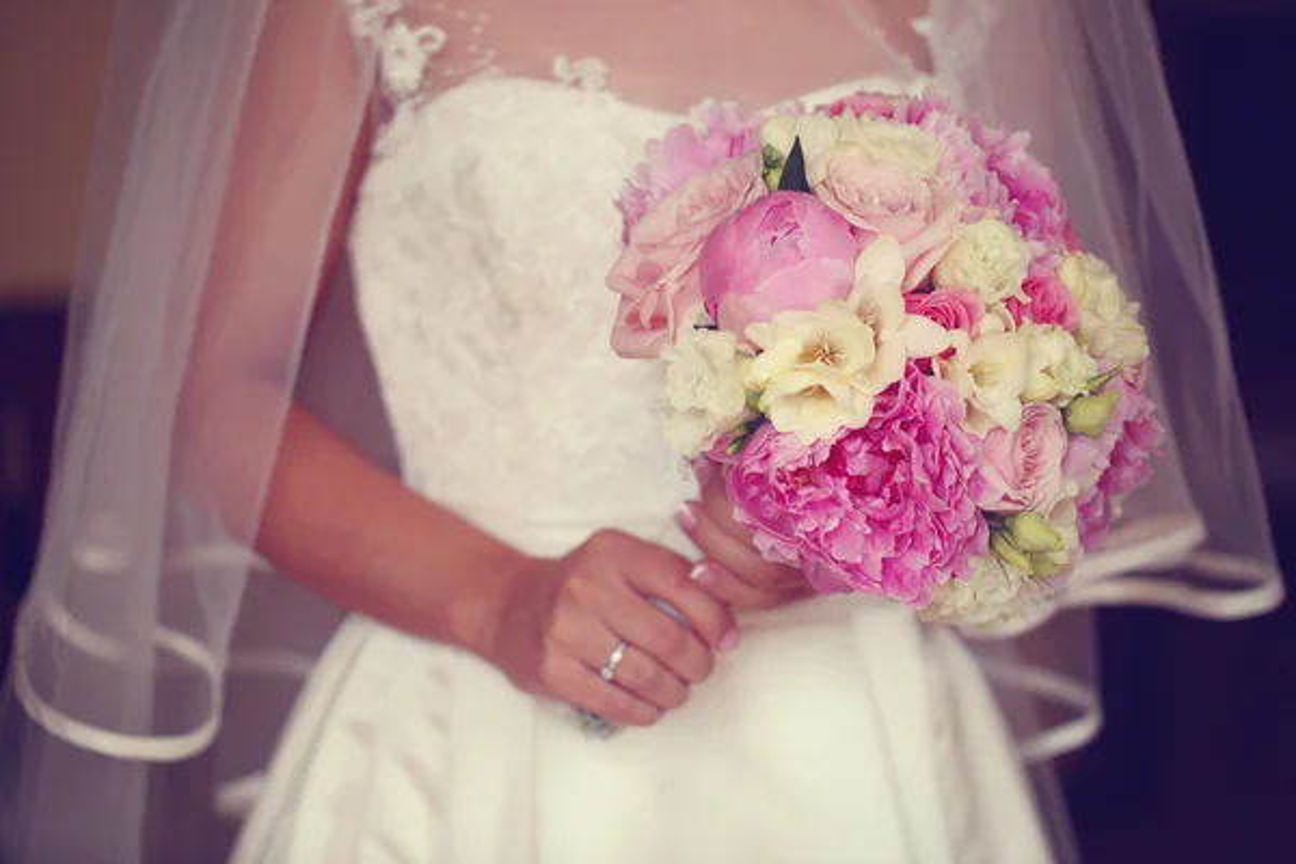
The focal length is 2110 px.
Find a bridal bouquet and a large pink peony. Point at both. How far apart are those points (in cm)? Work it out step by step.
Bridal bouquet: pixel (886, 348), depth ~ 80.6 cm
Large pink peony: pixel (871, 497), depth ~ 81.6 cm
Offset in the image plane ~ 5.7 cm
Depth offset = 81.6 - 80.6 = 1.0 cm
Distance = sqrt(offset in the image plane**2 + depth offset**2) = sqrt(5.7**2 + 1.0**2) = 5.8 cm
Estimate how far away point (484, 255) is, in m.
1.040
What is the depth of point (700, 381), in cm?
82.6
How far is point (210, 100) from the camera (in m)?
0.960
